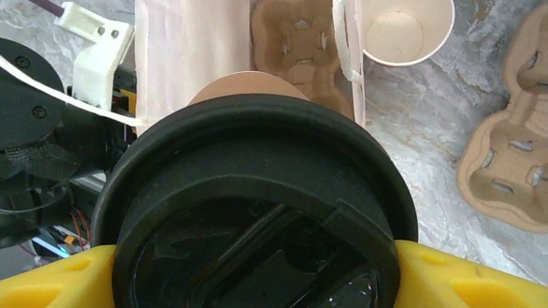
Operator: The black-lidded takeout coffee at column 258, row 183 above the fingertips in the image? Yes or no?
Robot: yes
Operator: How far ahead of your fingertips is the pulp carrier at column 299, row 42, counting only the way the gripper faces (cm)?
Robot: 35.3
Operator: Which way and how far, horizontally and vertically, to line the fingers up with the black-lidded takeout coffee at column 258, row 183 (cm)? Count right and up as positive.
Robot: [0.1, 3.1]
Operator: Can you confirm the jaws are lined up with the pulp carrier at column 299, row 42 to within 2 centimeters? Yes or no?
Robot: no
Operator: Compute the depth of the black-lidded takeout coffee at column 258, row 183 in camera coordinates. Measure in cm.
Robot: 7.2
